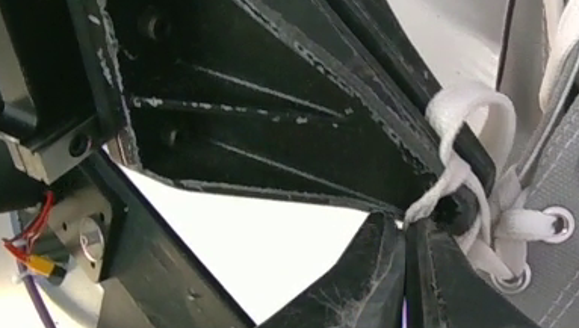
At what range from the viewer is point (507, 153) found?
0.506 ft

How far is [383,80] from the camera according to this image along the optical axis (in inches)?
5.33

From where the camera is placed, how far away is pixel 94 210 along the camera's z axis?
45.4 cm

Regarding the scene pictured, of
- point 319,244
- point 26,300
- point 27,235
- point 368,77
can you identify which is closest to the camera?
point 368,77

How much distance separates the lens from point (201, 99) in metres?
0.152

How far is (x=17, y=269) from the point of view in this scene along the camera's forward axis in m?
0.576

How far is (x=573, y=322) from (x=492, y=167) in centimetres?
5.4

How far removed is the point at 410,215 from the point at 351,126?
0.079ft

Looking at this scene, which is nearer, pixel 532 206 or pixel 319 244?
pixel 532 206

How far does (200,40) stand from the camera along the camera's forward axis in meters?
0.150

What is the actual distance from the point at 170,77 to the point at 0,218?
508 mm

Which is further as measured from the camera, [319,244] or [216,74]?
[319,244]

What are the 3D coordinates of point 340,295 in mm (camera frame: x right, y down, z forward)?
(8, 20, 98)

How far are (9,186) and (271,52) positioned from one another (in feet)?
1.214

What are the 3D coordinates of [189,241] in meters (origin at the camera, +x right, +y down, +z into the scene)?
(-0.054, 0.044, 0.389)

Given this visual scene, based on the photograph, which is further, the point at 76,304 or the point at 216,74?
the point at 76,304

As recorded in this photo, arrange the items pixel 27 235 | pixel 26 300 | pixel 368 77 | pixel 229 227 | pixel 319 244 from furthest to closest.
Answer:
pixel 26 300 > pixel 27 235 > pixel 229 227 > pixel 319 244 > pixel 368 77

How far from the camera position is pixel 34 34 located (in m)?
0.145

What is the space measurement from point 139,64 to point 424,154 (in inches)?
2.51

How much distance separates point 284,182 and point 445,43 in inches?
4.37

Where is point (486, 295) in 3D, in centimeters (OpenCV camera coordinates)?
(2.9, 2.0, 9.4)

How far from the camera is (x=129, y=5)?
0.455 feet

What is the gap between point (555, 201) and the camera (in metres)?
0.153
